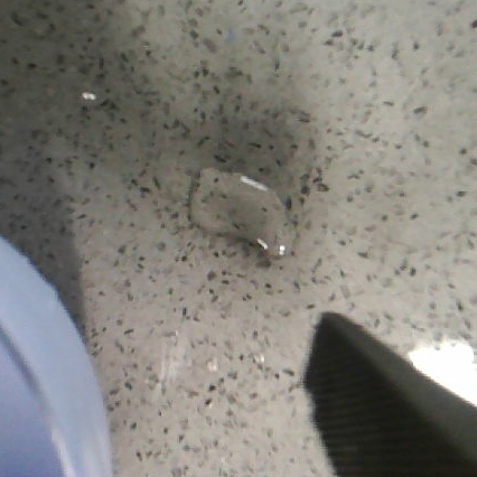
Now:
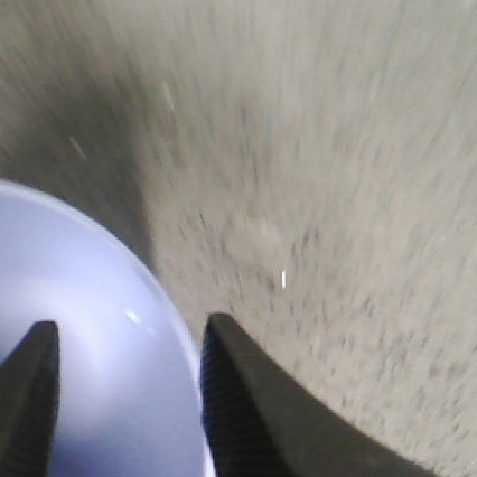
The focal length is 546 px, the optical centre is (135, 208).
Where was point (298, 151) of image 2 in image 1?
[277, 59]
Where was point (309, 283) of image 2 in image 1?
[317, 248]
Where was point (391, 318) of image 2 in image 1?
[442, 281]
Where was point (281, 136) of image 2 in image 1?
[250, 40]
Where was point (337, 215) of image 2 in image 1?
[347, 144]
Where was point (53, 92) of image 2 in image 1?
out of view
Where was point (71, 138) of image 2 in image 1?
out of view
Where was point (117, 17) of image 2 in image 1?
out of view
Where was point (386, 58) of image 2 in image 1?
out of view
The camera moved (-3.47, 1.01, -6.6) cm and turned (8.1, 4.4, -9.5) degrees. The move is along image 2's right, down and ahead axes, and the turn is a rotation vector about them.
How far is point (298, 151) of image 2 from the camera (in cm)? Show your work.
Match in image 1: (277, 59)
Lens distortion: small
With the camera's turn undone = (277, 59) rotated by (-8.1, -4.4, 9.5) degrees = (246, 162)
Disparity in x = 246 - 298 = -52 px
Pixels from centre = 246 - 135 = 111 px
Depth = (focal length × move right - pixels from centre × move ahead) / disparity = (546 × (-3.47) - 111 × (-6.6)) / (-52) = (-1894.62 - (-732.6)) / (-52) = -1162.02 / (-52) = 22.3 cm
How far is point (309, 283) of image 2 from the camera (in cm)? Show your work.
Match in image 1: (317, 248)
Lens distortion: small
With the camera's turn undone = (317, 248) rotated by (-8.1, -4.4, 9.5) degrees = (260, 351)
Disparity in y = 351 - 283 = 68 px
Pixels from centre = 351 - 208 = 143 px
Depth = (focal length × move down - pixels from centre × move ahead) / disparity = (546 × 1.01 - 143 × (-6.6)) / 68 = (551.46 - (-943.8)) / 68 = 1495.26 / 68 = 22.0 cm
